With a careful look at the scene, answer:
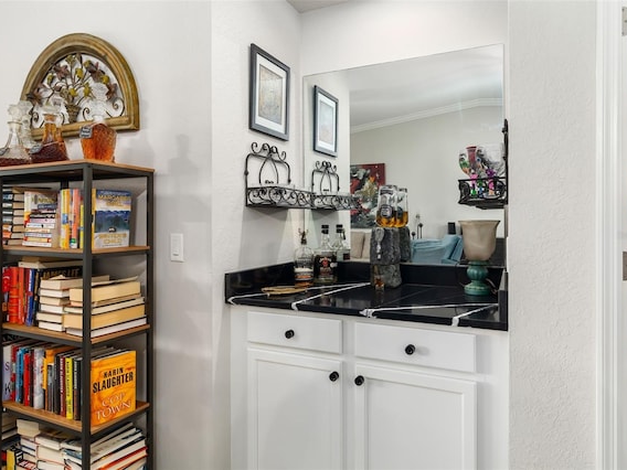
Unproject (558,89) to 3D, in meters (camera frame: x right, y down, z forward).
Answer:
(0.70, -0.42, 1.34)

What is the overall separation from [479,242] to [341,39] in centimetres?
128

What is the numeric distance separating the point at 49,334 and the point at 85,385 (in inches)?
11.4

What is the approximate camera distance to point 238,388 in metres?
1.95

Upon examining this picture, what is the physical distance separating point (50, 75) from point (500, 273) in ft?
7.65

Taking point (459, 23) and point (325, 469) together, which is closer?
point (325, 469)

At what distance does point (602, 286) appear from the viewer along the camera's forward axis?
1268 mm

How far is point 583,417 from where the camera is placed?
4.37 ft

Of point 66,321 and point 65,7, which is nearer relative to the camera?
point 66,321

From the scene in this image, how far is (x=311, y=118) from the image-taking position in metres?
2.52

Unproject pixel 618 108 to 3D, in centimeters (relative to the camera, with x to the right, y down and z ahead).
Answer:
(82, -34, 125)

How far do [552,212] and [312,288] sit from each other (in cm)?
113

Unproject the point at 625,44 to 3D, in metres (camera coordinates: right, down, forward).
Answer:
(0.85, -0.52, 1.26)

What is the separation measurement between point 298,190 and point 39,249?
1133 millimetres

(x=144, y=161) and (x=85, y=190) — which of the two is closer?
(x=85, y=190)

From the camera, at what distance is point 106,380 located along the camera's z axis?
1.76 metres

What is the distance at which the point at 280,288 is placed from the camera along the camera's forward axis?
2.09m

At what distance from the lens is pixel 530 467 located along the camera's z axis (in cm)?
140

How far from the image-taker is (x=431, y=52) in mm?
2232

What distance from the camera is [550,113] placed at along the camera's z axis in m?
1.34

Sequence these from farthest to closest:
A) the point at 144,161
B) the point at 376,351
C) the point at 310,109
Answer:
the point at 310,109 > the point at 144,161 > the point at 376,351

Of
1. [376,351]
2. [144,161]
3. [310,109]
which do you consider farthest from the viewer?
[310,109]

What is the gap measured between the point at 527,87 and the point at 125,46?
1639mm
